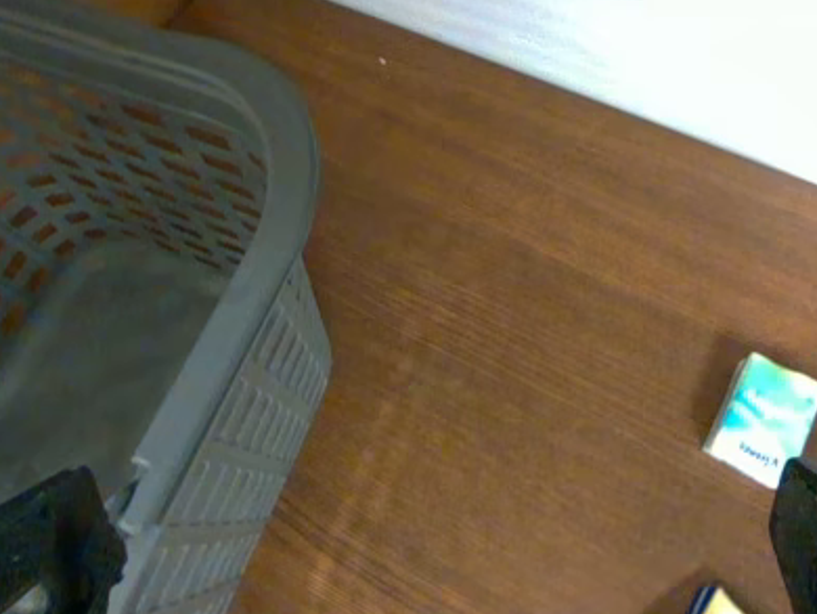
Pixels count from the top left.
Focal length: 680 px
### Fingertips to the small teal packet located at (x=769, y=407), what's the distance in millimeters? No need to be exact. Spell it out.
four hundred twenty-seven millimetres

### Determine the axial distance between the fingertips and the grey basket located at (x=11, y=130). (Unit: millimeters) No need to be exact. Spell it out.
three hundred twenty-nine millimetres

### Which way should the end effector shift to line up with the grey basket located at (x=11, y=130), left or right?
left

